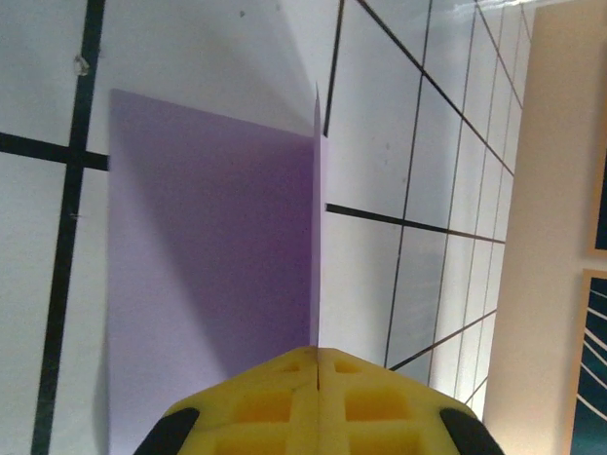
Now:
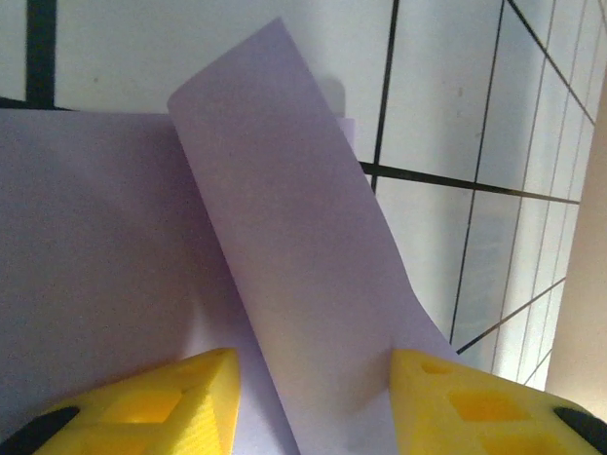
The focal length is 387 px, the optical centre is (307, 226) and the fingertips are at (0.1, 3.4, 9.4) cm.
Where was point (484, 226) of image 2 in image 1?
[414, 257]
